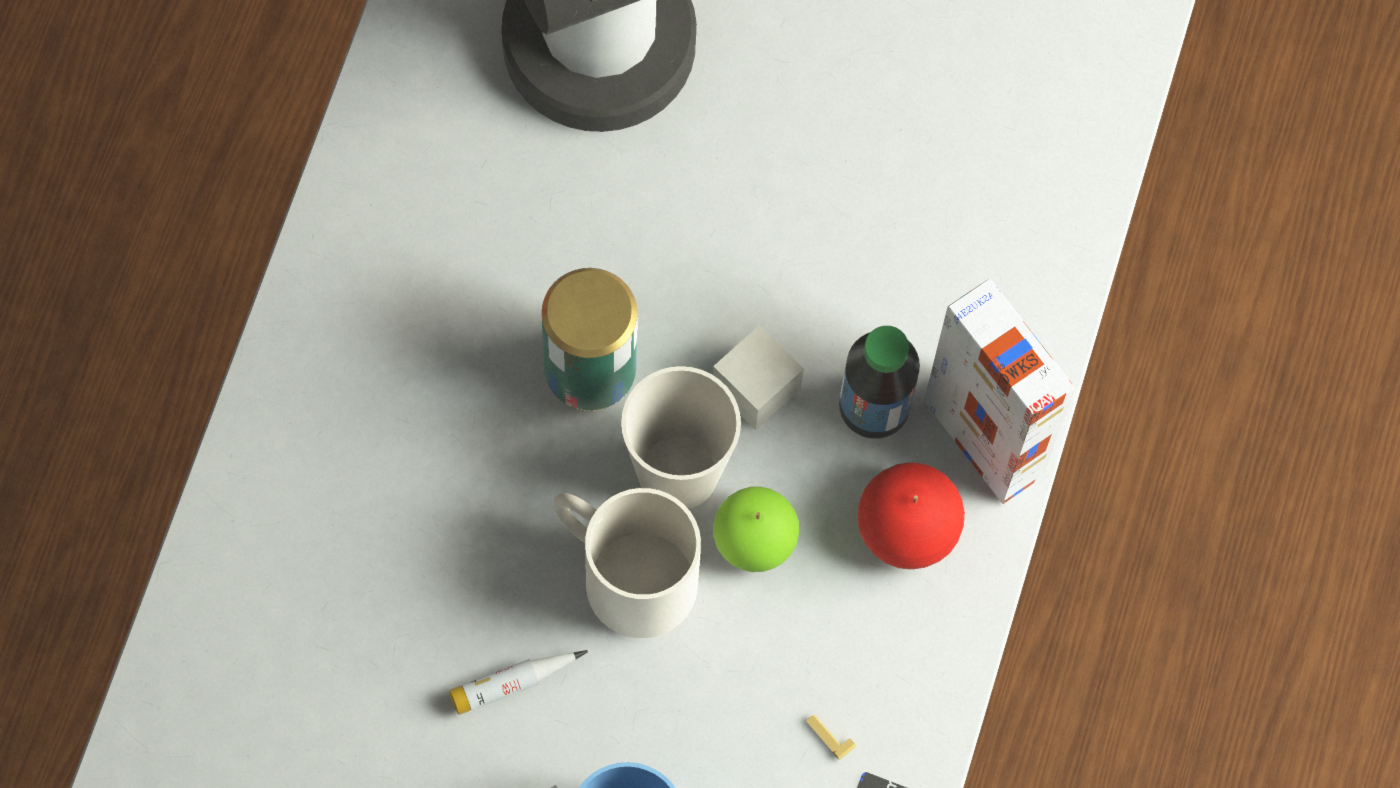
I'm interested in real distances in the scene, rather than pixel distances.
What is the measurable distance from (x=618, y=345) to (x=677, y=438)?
4.97 inches

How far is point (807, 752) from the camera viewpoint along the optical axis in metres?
2.57

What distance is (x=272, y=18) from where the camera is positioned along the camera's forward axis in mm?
3763

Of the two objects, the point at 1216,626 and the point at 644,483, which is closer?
the point at 644,483

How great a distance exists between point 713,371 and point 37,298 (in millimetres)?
1237

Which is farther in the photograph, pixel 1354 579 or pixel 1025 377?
pixel 1354 579

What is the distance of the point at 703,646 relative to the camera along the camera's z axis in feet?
8.50

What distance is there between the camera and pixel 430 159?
2.70m

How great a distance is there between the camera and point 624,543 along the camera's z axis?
2608 mm

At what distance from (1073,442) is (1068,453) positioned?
1.3 cm

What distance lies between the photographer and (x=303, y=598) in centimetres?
259.4

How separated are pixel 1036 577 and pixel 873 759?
1047 millimetres

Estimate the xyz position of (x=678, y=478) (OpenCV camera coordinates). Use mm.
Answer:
(-15, 57, 2512)

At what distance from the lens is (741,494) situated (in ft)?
8.45

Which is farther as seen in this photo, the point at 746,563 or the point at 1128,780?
the point at 1128,780

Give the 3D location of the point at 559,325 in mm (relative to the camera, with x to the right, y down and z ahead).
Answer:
(-96, -47, 2535)

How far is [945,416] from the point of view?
2625mm
